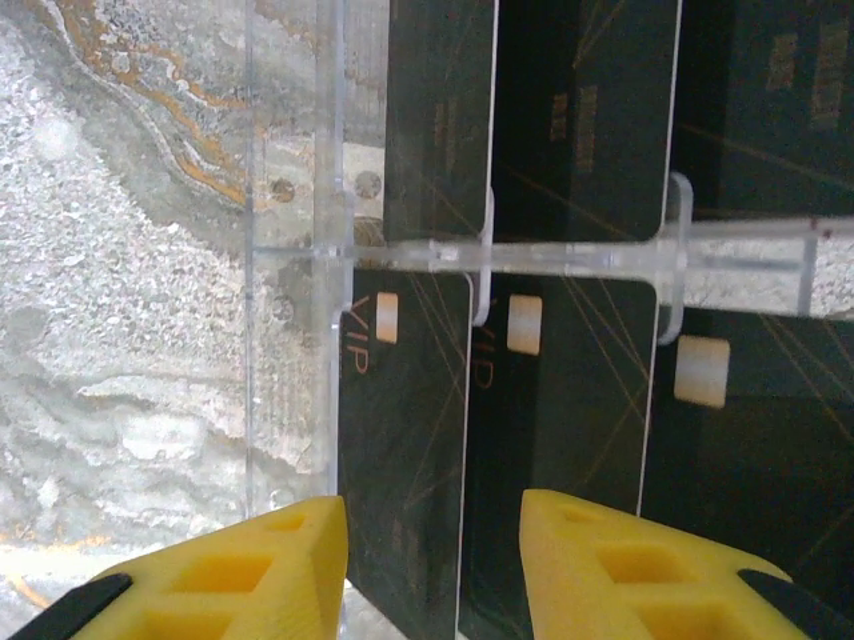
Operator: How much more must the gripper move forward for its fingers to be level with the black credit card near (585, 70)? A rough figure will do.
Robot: About 1 in
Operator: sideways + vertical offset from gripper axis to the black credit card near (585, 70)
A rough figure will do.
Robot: 1 in right / 3 in up
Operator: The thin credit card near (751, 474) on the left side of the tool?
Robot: No
